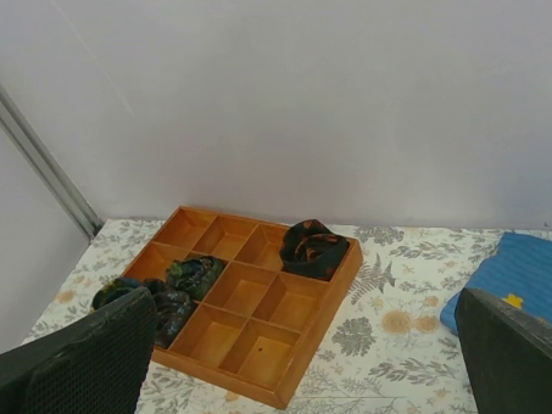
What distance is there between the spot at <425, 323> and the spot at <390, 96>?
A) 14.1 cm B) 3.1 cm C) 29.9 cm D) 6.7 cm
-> C) 29.9 cm
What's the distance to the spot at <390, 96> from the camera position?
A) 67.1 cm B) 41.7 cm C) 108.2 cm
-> A) 67.1 cm
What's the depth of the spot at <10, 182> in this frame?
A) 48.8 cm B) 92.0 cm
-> B) 92.0 cm
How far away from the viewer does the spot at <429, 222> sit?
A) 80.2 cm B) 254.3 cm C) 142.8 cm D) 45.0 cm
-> A) 80.2 cm
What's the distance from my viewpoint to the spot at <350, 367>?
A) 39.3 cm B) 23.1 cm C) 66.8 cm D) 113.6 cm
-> C) 66.8 cm
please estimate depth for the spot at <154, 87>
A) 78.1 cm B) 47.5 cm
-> A) 78.1 cm
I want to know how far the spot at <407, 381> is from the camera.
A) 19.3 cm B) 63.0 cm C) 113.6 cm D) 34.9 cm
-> B) 63.0 cm
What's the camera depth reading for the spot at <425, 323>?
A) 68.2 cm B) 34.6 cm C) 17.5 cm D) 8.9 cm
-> A) 68.2 cm
